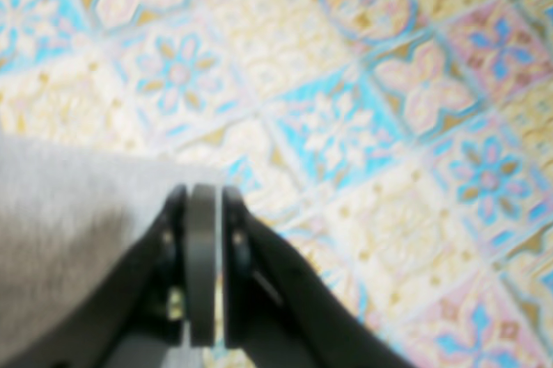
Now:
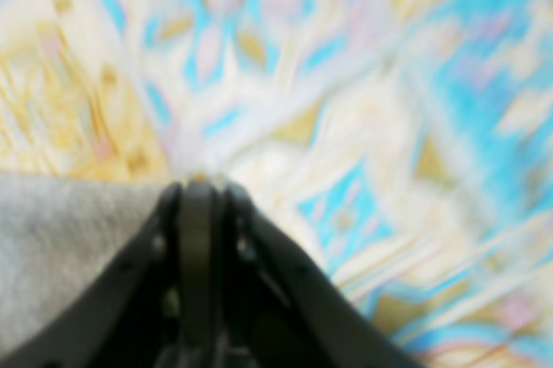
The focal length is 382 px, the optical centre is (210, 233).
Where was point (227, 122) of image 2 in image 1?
[179, 131]
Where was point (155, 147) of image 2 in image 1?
[140, 138]
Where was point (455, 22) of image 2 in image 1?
[284, 102]
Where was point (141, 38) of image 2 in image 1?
[135, 88]
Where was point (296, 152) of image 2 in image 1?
[213, 148]
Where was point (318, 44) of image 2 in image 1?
[224, 102]
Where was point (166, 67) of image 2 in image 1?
[148, 103]
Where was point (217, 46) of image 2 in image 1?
[175, 96]
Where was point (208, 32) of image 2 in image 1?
[170, 90]
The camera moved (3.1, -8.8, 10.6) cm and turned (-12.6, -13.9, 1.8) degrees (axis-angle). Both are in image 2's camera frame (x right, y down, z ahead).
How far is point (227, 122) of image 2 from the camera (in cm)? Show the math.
In image 1: (179, 131)
Lens distortion: small
Corrected for the turn = (179, 131) rotated by (12.6, 13.9, -1.8) degrees = (269, 32)
Disparity in y = 32 - 122 = -90 px
Pixels from centre = 32 - 233 = -201 px
Depth = (focal length × move down - pixels from centre × move ahead) / disparity = (382 × (-8.8) - (-201) × 10.6) / (-90) = (-3361.6 - (-2130.6)) / (-90) = -1231 / (-90) = 13.7 cm
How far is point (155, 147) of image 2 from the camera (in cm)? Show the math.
In image 1: (140, 138)
Lens distortion: small
Corrected for the turn = (140, 138) rotated by (12.6, 13.9, -1.8) degrees = (227, 45)
Disparity in y = 45 - 147 = -102 px
Pixels from centre = 45 - 233 = -188 px
Depth = (focal length × move down - pixels from centre × move ahead) / disparity = (382 × (-8.8) - (-188) × 10.6) / (-102) = (-3361.6 - (-1992.8)) / (-102) = -1368.8 / (-102) = 13.4 cm
